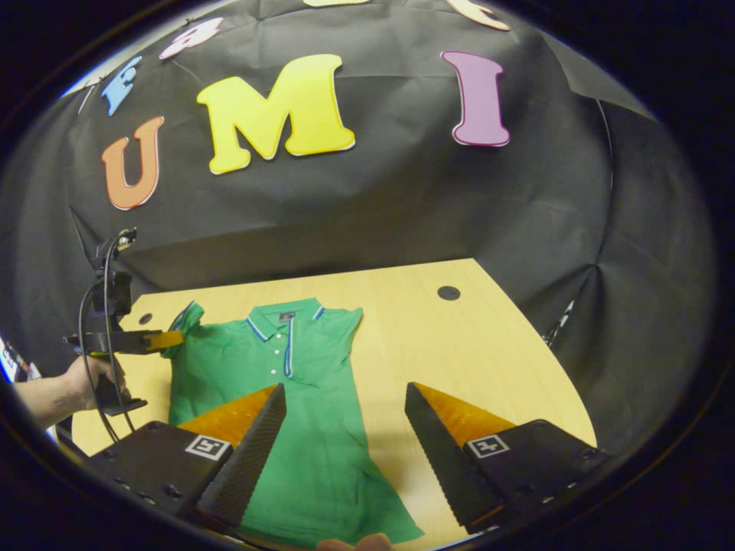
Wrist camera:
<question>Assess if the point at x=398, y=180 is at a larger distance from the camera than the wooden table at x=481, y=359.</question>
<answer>yes</answer>
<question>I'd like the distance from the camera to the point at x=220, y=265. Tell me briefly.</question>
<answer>Roughly 587 millimeters from the viewpoint.</answer>
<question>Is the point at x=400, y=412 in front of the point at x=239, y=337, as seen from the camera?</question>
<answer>yes</answer>
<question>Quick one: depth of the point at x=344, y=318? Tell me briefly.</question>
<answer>Close to 483 millimeters.</answer>
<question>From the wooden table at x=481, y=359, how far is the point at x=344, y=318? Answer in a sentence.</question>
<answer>I'd say 279 millimeters.</answer>
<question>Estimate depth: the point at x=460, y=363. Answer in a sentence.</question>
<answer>I'd say 374 millimeters.</answer>
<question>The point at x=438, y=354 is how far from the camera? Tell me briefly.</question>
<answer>396 millimeters or so.</answer>
